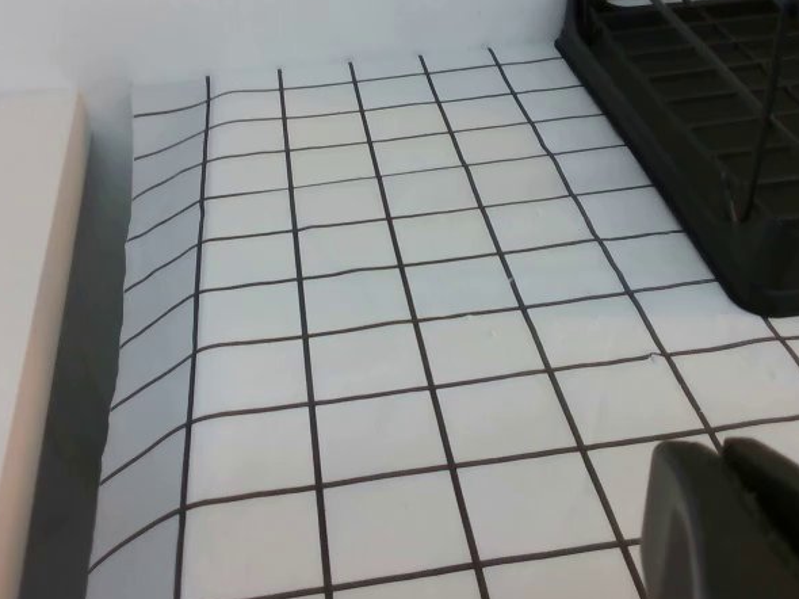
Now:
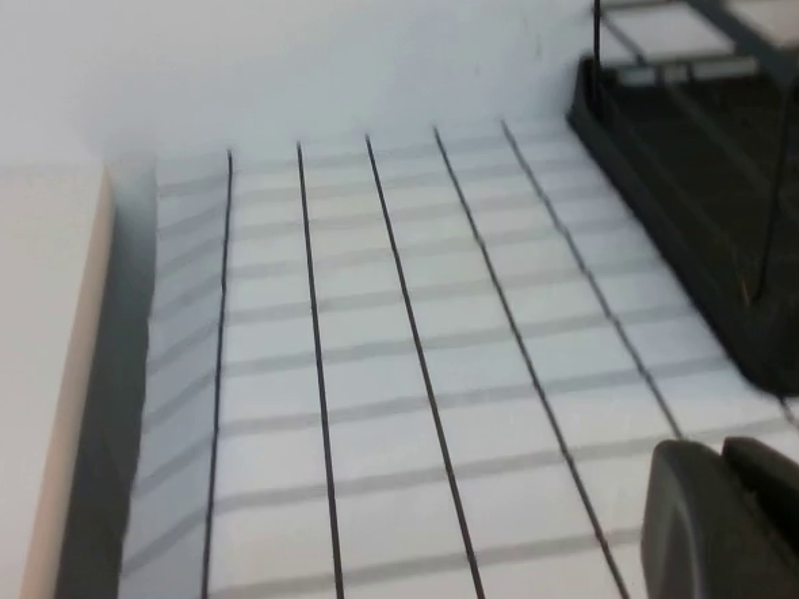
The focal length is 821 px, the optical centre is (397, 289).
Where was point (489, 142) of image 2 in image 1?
[477, 71]
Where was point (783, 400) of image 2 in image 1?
[768, 321]
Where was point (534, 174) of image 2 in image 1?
[522, 101]
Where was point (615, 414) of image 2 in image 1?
[599, 332]
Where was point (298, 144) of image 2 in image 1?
[279, 71]
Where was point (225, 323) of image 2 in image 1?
[204, 246]
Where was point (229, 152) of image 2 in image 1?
[207, 78]
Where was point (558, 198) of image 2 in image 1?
[546, 124]
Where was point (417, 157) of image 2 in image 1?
[403, 86]
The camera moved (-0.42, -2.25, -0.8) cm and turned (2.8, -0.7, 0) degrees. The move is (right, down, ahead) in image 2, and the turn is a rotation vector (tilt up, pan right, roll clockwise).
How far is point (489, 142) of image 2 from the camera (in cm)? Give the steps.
Match in image 1: (477, 71)
Lens distortion: small
With the camera's turn undone = (477, 71) rotated by (-2.8, 0.7, 0) degrees = (486, 113)
Shift in y = 113 - 142 = -29 px
Pixels from centre = 113 - 289 = -176 px
Depth = (focal length * move down - pixels from centre * move ahead) / shift = (821 * (-2.25) - (-176) * (-0.8)) / (-29) = (-1847.25 - 140.8) / (-29) = -1988.05 / (-29) = 68.6 cm
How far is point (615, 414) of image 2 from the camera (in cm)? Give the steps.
Match in image 1: (599, 332)
Lens distortion: small
With the camera's turn undone = (599, 332) rotated by (-2.8, 0.7, 0) degrees = (610, 373)
Shift in y = 373 - 414 = -41 px
Pixels from centre = 373 - 289 = 84 px
Depth = (focal length * move down - pixels from centre * move ahead) / shift = (821 * (-2.25) - 84 * (-0.8)) / (-41) = (-1847.25 - (-67.2)) / (-41) = -1780.05 / (-41) = 43.4 cm
